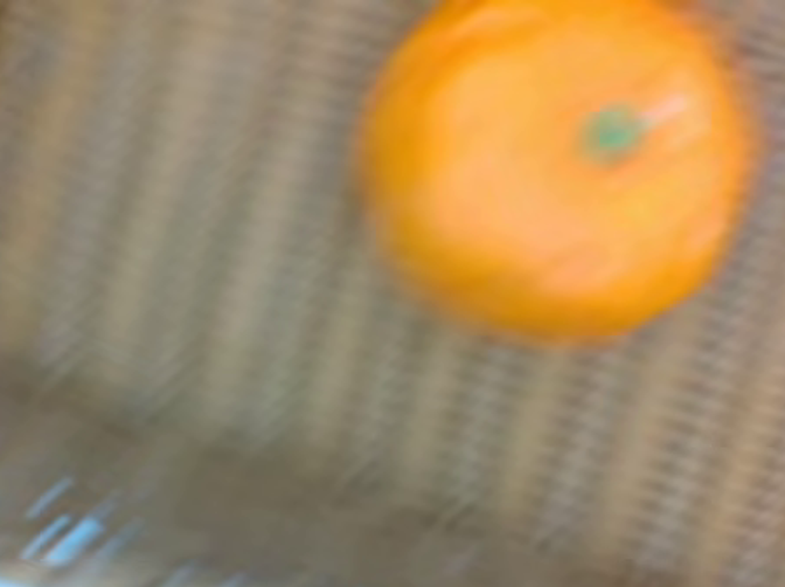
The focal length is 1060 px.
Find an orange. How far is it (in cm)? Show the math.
Position in the image: (551, 166)
Edge pixels: (361, 171), (749, 171)
Size in pixels = 749 − 361 = 388 px
Actual size ≈ 8.0 cm
Distance from the camera = focal length × actual size / size in pixels = 1060 × 8.0 / 388 = 21.9 cm
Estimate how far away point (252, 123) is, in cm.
25.1
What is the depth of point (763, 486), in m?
0.28
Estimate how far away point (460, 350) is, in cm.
26.3
